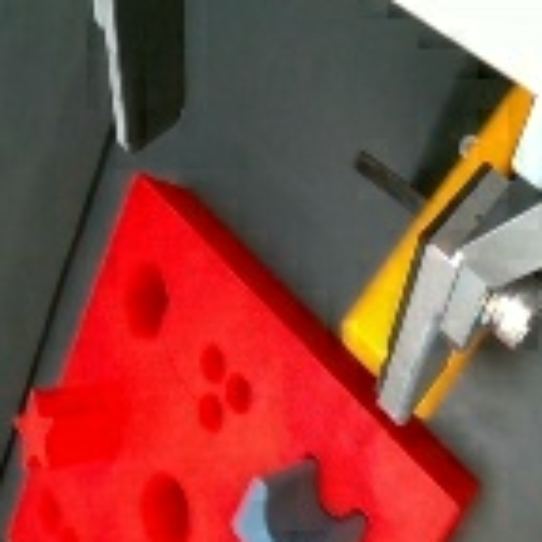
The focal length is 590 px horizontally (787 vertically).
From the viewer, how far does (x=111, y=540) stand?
1.163 feet

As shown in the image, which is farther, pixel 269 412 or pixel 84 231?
pixel 84 231

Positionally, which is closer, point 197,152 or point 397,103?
point 397,103

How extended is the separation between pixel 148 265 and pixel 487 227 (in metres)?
0.276

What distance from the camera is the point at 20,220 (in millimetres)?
433

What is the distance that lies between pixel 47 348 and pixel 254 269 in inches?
8.37

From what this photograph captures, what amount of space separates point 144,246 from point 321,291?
0.107m

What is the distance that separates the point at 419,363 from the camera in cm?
12.2

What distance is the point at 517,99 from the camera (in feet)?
0.851

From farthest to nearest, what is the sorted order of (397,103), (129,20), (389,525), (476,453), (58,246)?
(58,246) > (397,103) > (476,453) > (389,525) > (129,20)

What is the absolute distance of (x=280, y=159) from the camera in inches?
14.42

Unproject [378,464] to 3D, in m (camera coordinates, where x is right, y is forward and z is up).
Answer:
(0.050, 0.273, -0.068)

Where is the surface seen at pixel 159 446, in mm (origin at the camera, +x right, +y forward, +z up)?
(-65, 339, -77)

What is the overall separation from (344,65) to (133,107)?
0.682 feet

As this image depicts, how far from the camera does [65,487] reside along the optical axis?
0.378m

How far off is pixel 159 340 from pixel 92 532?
11.0cm

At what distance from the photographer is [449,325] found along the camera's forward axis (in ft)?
0.373

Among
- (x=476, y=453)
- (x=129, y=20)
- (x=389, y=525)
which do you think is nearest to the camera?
(x=129, y=20)

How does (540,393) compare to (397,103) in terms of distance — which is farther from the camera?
(397,103)

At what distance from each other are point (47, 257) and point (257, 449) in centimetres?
23.0

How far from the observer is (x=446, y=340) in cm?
12.1

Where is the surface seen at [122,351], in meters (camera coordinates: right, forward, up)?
(-0.092, 0.357, -0.037)

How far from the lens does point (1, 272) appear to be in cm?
44.0
